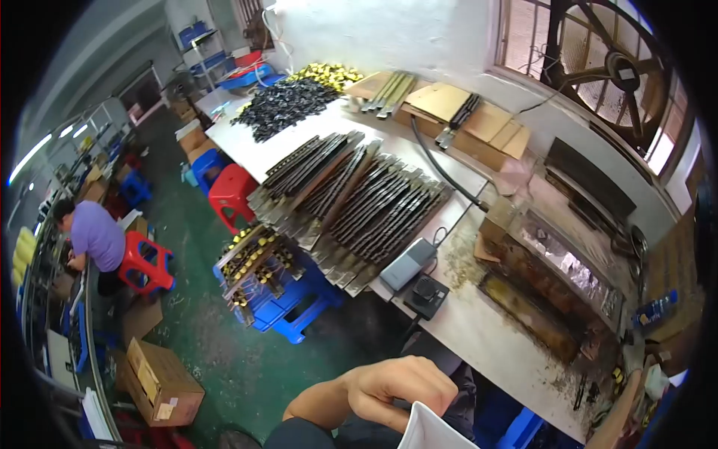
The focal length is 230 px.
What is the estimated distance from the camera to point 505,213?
446 millimetres

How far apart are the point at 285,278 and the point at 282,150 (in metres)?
0.47

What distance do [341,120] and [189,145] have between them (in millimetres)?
2046

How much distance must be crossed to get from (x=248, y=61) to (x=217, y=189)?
1.19m

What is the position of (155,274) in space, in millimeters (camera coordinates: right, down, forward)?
(-1672, 353, 1297)

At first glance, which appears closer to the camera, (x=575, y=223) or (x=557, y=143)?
(x=575, y=223)

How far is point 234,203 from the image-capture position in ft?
4.00

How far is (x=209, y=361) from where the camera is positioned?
41.34 inches

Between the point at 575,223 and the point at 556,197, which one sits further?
the point at 556,197

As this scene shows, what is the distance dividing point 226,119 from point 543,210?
1714 millimetres

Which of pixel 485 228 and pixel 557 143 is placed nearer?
pixel 485 228

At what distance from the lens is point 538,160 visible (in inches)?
25.22

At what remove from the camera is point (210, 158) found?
1523 mm

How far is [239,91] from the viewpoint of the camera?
1.38 metres

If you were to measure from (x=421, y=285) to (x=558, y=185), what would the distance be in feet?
2.06

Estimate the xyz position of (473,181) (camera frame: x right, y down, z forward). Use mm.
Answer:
(345, -149, 628)

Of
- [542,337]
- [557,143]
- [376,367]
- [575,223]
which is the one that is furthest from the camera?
[557,143]

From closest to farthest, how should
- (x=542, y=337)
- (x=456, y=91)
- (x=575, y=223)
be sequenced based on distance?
1. (x=542, y=337)
2. (x=575, y=223)
3. (x=456, y=91)

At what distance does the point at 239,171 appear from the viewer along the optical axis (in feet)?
4.08

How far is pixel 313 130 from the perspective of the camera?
0.82m

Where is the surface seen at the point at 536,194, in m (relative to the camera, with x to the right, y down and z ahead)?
(0.567, -0.117, 0.572)

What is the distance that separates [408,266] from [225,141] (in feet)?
3.71

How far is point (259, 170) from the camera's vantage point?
2.298ft
